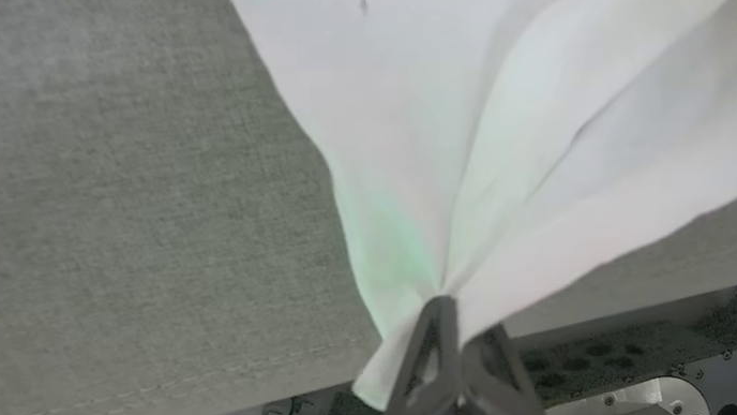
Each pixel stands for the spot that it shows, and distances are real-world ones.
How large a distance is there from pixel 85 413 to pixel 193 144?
0.085m

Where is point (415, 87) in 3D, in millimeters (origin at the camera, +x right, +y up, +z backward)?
(11, 27, -121)

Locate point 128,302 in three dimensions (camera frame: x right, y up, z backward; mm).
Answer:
(-62, -25, -151)

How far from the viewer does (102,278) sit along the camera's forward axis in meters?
0.150

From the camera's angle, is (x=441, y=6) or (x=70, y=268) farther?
(x=70, y=268)

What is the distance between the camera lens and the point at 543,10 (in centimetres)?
11.4

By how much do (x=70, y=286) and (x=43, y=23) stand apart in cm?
6.4

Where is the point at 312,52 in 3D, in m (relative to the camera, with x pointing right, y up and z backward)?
(-0.012, 0.034, -0.124)

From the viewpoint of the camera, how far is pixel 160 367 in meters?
0.157

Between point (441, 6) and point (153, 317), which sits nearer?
point (441, 6)

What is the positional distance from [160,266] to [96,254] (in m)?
0.015

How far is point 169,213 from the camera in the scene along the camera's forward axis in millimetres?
145

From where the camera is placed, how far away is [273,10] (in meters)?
0.123

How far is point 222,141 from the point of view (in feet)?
0.461

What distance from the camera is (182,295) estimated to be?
0.151 metres

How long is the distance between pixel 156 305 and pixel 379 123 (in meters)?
0.079

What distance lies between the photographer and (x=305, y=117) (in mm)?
125

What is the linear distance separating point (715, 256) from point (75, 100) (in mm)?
186

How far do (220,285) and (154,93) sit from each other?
0.051 meters

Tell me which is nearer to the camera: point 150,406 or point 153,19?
point 153,19

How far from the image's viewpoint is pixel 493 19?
4.60 inches
